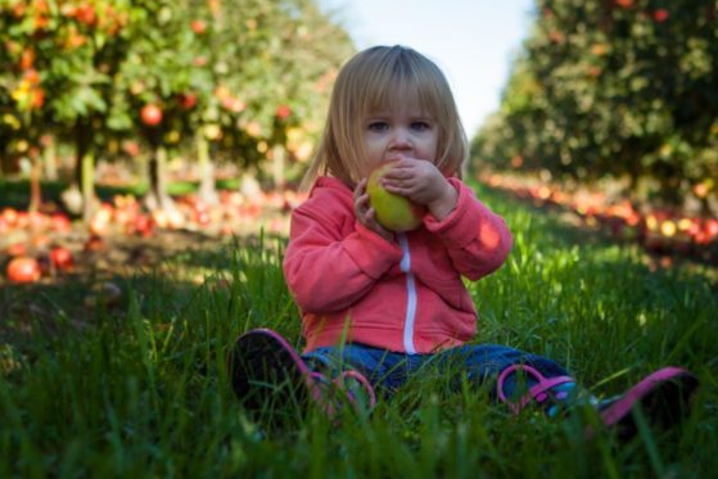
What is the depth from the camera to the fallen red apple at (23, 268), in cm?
573.4
